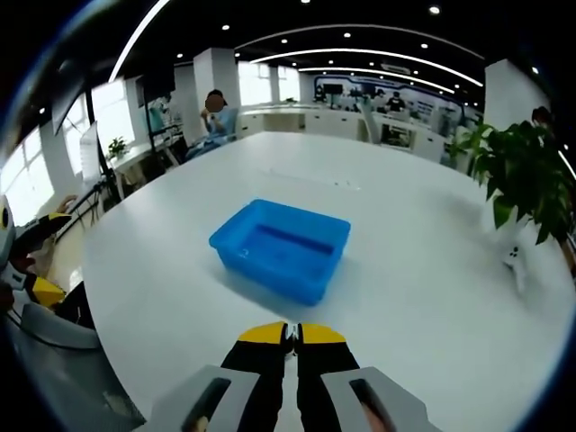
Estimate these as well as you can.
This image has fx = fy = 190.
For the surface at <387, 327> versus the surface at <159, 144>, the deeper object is the surface at <159, 144>.
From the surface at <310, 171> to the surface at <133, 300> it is 535 mm.
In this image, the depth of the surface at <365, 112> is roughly 898 mm.
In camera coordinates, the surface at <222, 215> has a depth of 383 mm.
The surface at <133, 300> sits 216 mm from the camera.
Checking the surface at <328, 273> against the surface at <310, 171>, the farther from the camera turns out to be the surface at <310, 171>.
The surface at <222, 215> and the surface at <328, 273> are 273 mm apart.
